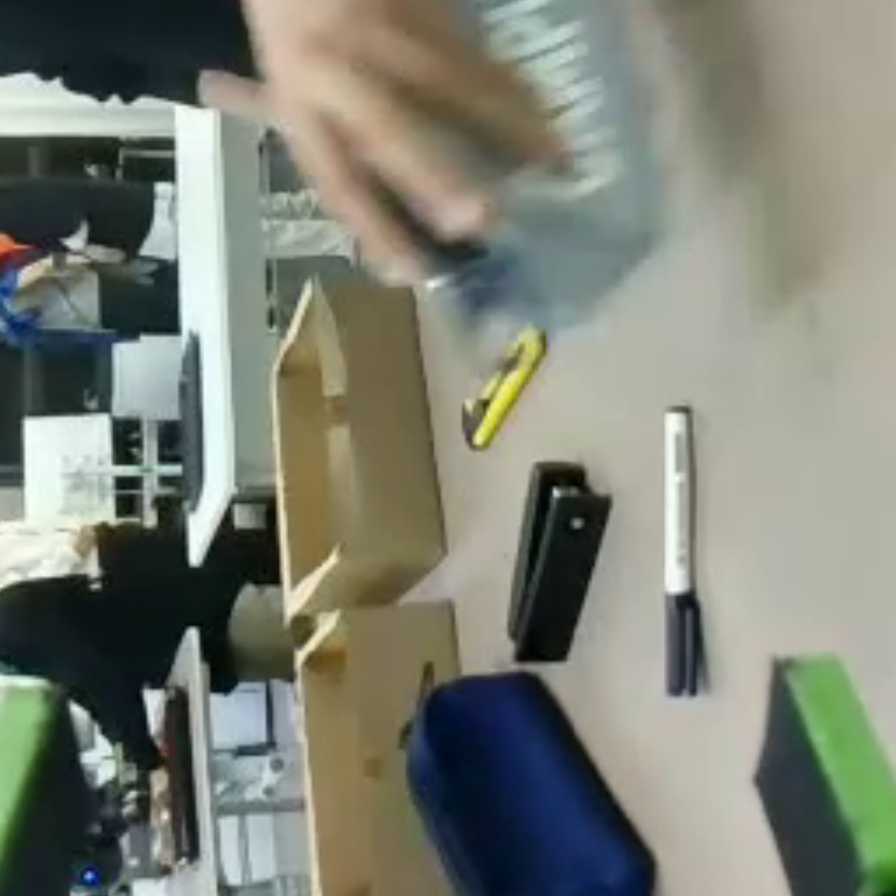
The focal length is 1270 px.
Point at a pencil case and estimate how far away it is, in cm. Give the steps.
Pixel: (530, 817)
Edge pixels: (444, 881), (605, 781)
Size in the image = sqrt((605 - 444)^2 + (881 - 781)^2) = 190 px
Physical size ≈ 10.3 cm
Depth = focal length * physical size / size in the image = 1270 * 10.3 / 190 = 68.8 cm
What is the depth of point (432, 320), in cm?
97.2
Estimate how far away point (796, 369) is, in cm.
49.6
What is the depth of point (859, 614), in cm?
45.1
